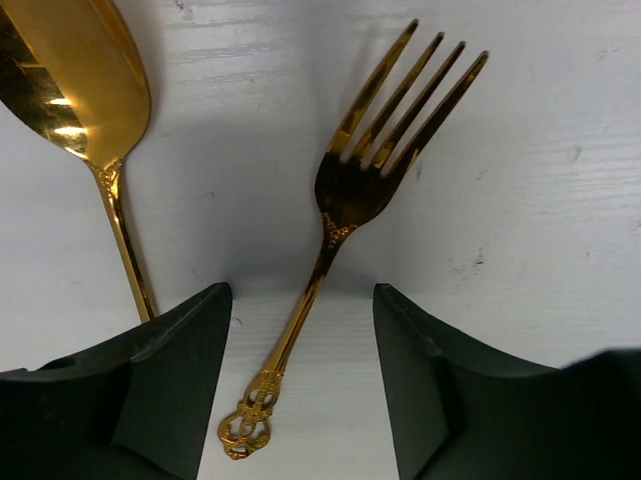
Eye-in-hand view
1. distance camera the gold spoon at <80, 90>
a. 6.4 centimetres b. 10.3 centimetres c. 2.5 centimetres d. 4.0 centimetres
b. 10.3 centimetres
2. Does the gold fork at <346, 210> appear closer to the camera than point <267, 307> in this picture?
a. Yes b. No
a. Yes
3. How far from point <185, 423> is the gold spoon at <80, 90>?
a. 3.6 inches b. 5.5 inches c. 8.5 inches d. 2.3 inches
a. 3.6 inches
